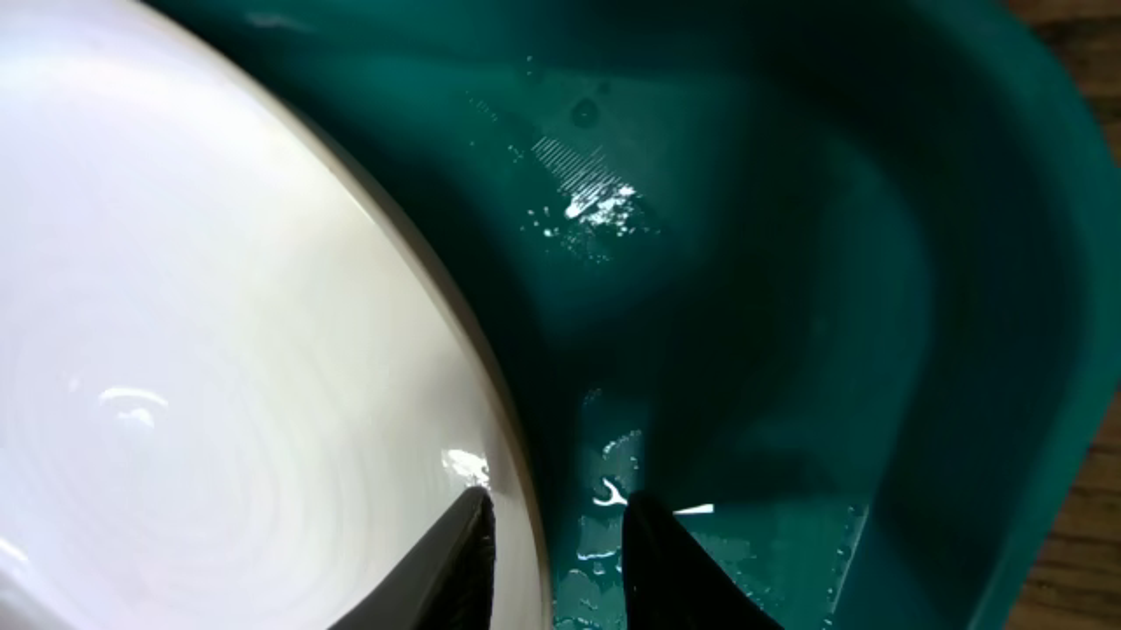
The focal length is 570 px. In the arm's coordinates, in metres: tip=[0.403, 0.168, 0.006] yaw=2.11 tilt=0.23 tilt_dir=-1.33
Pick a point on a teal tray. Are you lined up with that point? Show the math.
Teal tray: at (761, 202)
Spot straight below the gripper: (564, 492)
Error right in the picture ≈ 0.027 m
Error up in the picture ≈ 0.053 m
Picture right, in the arm's axes = (cos(yaw), sin(yaw)) = (cos(2.11), sin(2.11)) = (-0.513, 0.858)
Picture up, in the arm's axes = (-sin(yaw), cos(yaw)) = (-0.858, -0.513)
Move = error right × picture right + error up × picture up = 0.027 × (-0.513, 0.858) + 0.053 × (-0.858, -0.513) = (-0.059, -0.004) m
Goal = tip + move = (0.403, 0.168) + (-0.059, -0.004) = (0.344, 0.164) m
Length of the move = √((-0.059)² + (-0.004)²) = 0.059 m
Lined up (within 0.02 m)? 0.059 ≥ 0.02, so no
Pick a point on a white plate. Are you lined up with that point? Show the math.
White plate: at (254, 422)
Spot straight below the gripper: (564, 492)
Error right in the picture ≈ -0.059 m
Error up in the picture ≈ 0.009 m
Picture right, in the arm's axes = (cos(yaw), sin(yaw)) = (cos(2.11), sin(2.11)) = (-0.513, 0.858)
Picture up, in the arm's axes = (-sin(yaw), cos(yaw)) = (-0.858, -0.513)
Move = error right × picture right + error up × picture up = -0.059 × (-0.513, 0.858) + 0.009 × (-0.858, -0.513) = (0.023, -0.055) m
Goal = tip + move = (0.403, 0.168) + (0.023, -0.055) = (0.426, 0.113) m
Length of the move = √(0.023² + (-0.055)²) = 0.060 m
Lined up (within 0.02 m)? 0.060 ≥ 0.02, so no
